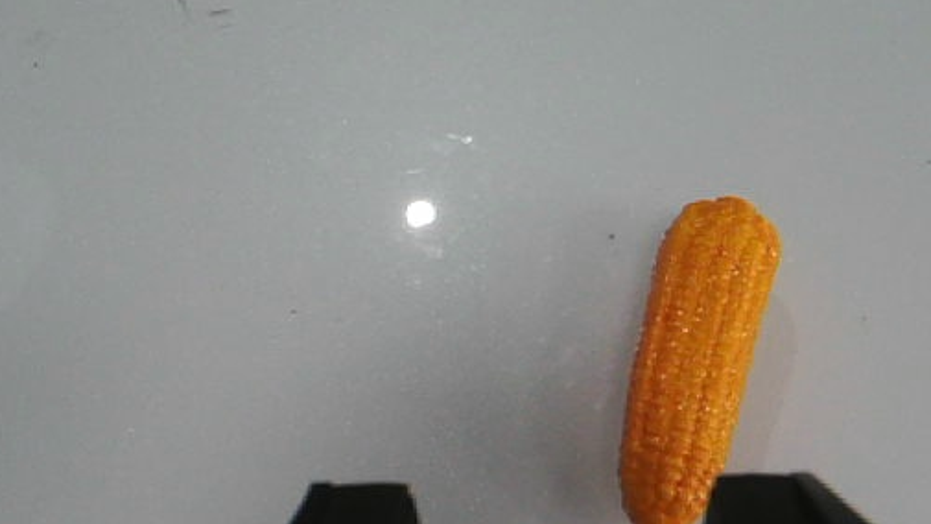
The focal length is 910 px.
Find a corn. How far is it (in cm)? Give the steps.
Pixel: (699, 362)
Edges: (635, 356), (746, 385)
Span in pixels = √((746 - 635)² + (385 - 356)²) = 115 px
Real span ≈ 4.2 cm
Distance from the camera = focal length · real span / span in pixels = 910 · 4.2 / 115 = 33.2 cm
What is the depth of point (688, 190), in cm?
40.3
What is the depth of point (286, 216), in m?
0.408
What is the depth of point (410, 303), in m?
0.387
